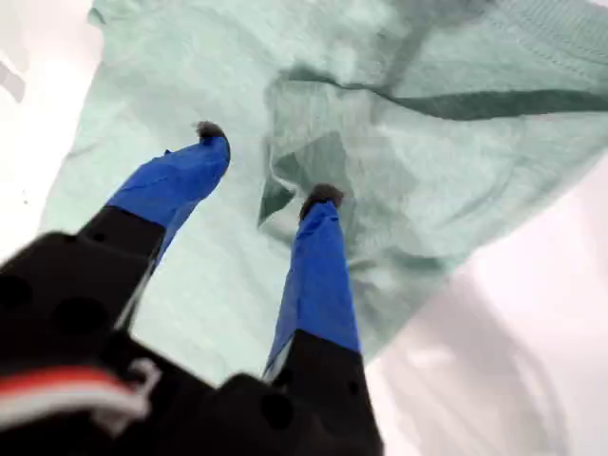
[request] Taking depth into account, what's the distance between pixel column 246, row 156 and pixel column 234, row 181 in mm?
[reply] 18 millimetres
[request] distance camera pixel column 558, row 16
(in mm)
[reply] 177 millimetres
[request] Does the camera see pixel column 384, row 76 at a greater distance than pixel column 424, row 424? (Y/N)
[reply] N
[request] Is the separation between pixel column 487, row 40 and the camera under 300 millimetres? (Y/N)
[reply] Y
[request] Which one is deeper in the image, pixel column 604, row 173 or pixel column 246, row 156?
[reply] pixel column 246, row 156
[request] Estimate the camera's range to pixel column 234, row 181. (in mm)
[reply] 267 millimetres
